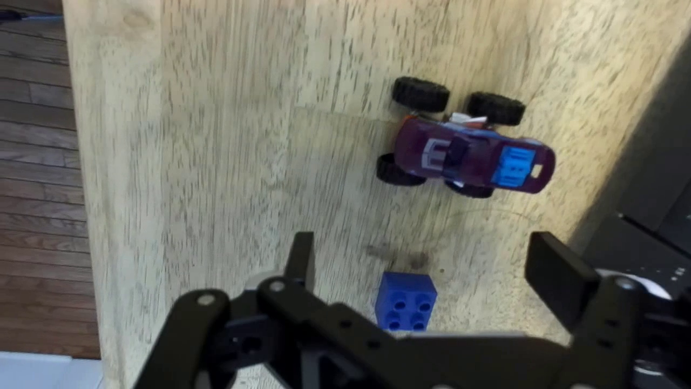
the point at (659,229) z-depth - 19.8 cm
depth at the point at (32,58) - 100.3 cm
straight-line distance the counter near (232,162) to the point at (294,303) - 12.9 cm
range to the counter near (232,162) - 21.5 cm
